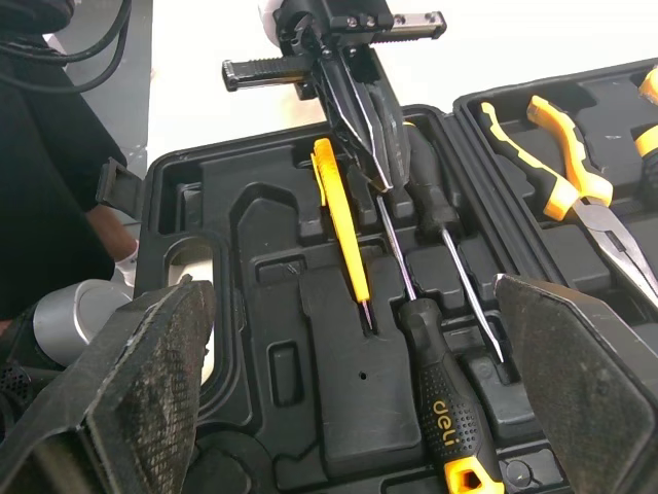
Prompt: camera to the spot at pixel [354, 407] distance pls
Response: 169 millimetres.

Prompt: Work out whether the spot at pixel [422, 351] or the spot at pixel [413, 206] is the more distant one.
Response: The spot at pixel [413, 206].

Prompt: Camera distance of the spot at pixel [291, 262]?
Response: 227 millimetres.

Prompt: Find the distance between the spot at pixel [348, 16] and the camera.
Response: 186 millimetres.

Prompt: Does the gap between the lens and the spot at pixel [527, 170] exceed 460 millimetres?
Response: Nope.

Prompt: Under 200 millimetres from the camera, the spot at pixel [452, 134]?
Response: Nope.

